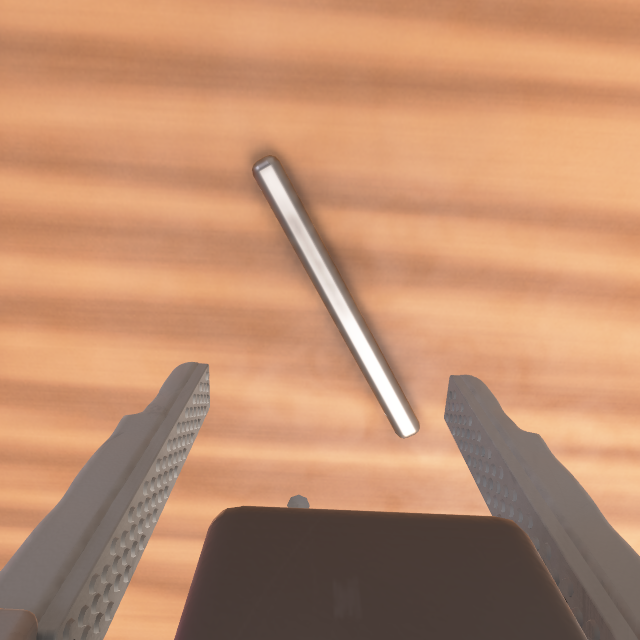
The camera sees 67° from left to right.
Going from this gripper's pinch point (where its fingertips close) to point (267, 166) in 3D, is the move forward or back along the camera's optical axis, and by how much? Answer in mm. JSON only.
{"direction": "forward", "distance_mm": 49}

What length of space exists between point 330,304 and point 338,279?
0.042ft

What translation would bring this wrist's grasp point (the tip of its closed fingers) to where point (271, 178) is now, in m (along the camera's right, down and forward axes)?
(-0.025, -0.088, 0.050)

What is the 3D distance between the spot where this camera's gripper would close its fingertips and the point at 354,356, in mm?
80

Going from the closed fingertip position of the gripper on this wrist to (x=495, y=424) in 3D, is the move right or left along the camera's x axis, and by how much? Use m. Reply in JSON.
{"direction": "right", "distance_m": 0.045}

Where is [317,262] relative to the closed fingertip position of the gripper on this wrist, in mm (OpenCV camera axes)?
(-4, -51, 62)

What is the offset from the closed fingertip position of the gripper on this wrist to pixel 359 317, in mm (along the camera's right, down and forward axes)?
(16, -26, 71)

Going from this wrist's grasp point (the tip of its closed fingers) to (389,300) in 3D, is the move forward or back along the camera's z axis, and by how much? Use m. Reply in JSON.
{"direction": "forward", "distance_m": 0.078}

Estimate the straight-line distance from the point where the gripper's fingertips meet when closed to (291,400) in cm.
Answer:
9.8

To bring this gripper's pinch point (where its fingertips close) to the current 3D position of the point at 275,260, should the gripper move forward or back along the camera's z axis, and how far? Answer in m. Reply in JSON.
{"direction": "forward", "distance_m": 0.071}

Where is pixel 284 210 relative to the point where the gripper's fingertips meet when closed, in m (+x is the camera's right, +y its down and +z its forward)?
(-0.019, -0.074, 0.055)

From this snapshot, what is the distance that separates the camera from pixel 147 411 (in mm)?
129

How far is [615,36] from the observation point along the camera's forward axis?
0.209 m

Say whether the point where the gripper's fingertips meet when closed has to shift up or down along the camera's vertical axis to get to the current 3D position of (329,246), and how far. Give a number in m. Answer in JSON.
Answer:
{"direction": "up", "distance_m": 0.060}

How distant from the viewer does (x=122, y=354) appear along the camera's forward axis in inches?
9.96

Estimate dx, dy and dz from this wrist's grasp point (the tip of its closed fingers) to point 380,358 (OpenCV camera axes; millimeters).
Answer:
(27, -5, 77)

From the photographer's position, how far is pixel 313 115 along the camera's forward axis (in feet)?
0.718

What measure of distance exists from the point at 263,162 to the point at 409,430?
0.152m

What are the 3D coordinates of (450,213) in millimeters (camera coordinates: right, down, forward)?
(62, -51, 232)
